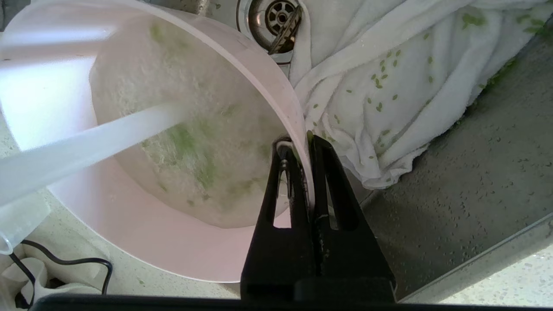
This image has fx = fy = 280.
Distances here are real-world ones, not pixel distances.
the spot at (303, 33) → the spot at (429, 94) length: 0.189 m
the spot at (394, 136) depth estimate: 0.401 m
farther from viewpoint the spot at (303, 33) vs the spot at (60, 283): the spot at (60, 283)
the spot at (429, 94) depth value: 0.366 m
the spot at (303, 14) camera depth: 0.382 m
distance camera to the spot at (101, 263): 0.453 m
